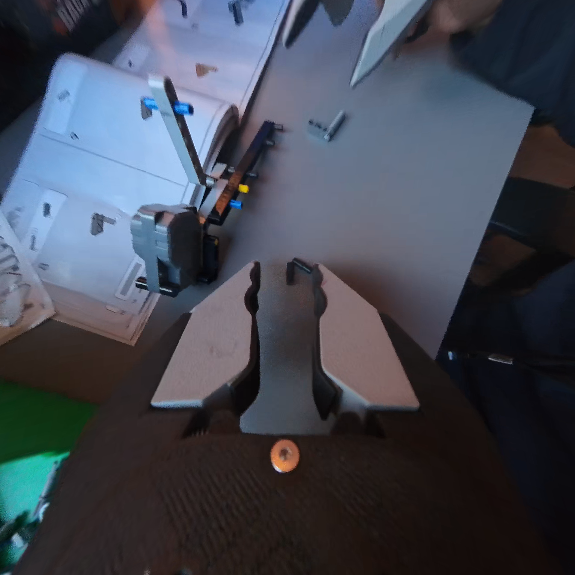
Question: From this vantage point, how far off is the open instruction booklet @ 93,174? No need to be exact.
Answer: 174 mm.

Question: ok so the grey table @ 389,202 and pixel 517,244, which one is further away from the camera in this shot
Answer: Pixel 517,244.

Question: quick q: the partly built lego assembly @ 174,242 farther from cam than pixel 242,30?
Answer: No.

Question: If I drew a straight line from pixel 517,244 to the partly built lego assembly @ 174,242, how long would it be? No need to be exact.
Answer: 1431 mm.

Question: Could you estimate how far pixel 295,75 is from the camera? No need to be exact.
Answer: 233 mm.

Question: Camera-to-pixel 371,196 range? No need to be exact.
Answer: 202 mm.

Question: Compare the depth of pixel 19,434 and pixel 347,275. Which is farther?
Answer: Pixel 347,275.

